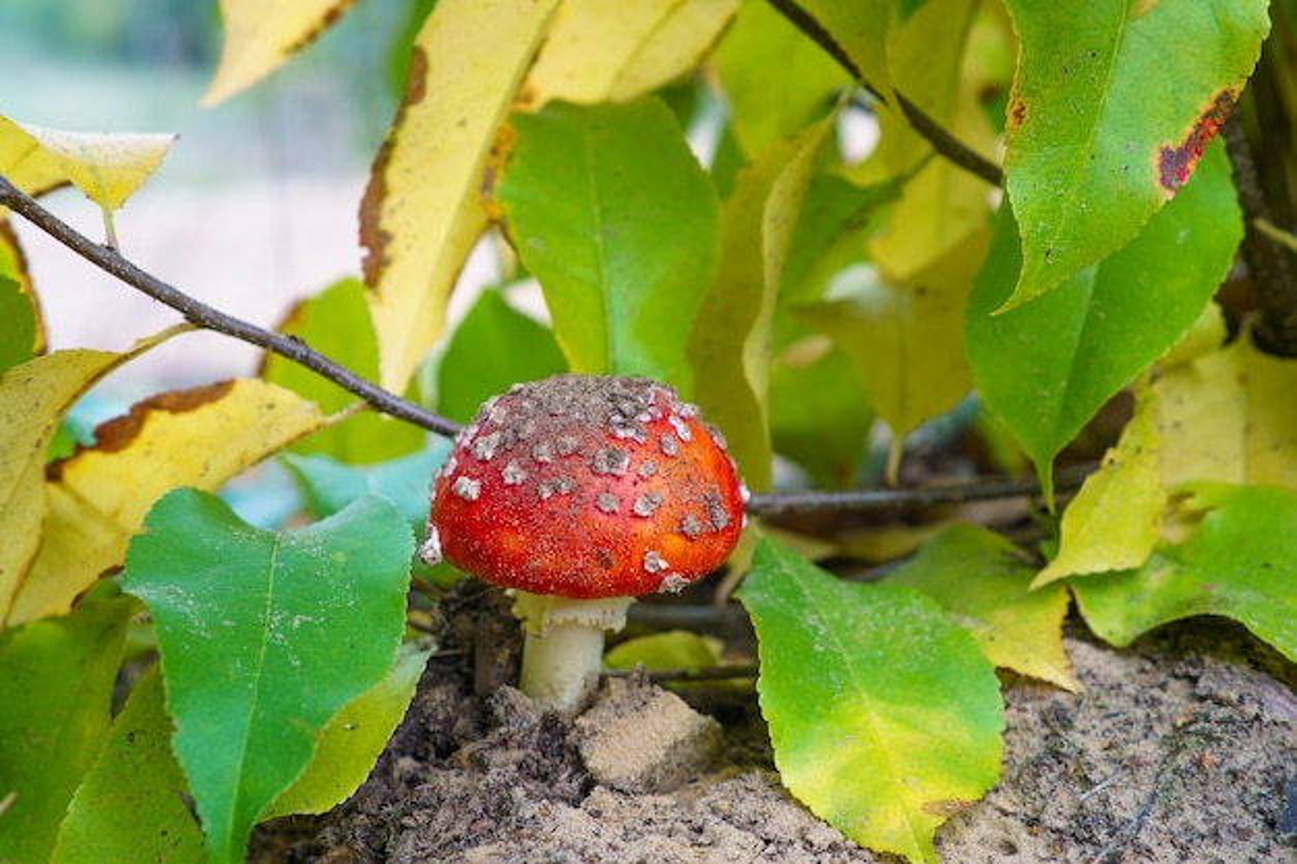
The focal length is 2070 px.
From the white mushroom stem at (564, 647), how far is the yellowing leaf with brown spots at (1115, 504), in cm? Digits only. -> 11.6
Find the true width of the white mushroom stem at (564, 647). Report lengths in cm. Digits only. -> 1.9
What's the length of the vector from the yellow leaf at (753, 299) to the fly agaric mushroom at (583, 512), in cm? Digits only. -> 10.8
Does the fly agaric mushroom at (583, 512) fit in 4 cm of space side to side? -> No
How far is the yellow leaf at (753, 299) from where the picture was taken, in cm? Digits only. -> 46.5
